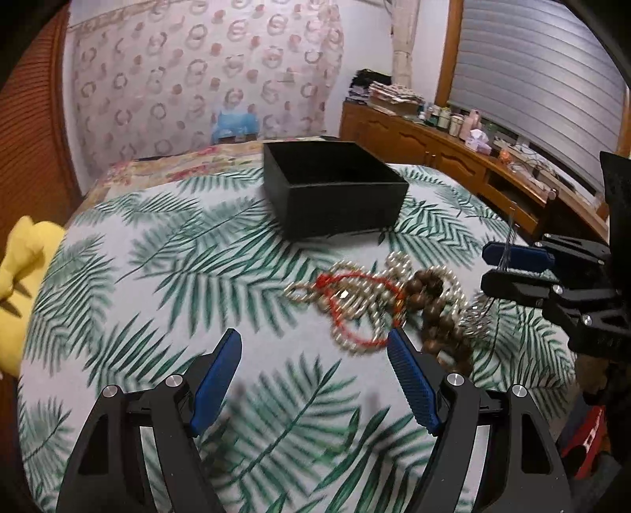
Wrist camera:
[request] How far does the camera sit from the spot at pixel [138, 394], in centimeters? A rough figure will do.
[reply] 6 cm or so.
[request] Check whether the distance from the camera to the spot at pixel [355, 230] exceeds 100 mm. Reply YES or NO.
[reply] YES
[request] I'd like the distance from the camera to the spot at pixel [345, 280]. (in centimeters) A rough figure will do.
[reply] Maybe 19 cm.
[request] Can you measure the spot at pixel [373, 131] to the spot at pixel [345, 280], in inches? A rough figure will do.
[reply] It's about 74 in.
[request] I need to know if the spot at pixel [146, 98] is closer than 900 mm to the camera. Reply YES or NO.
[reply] NO
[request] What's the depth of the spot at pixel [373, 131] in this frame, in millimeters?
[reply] Approximately 1665 mm.
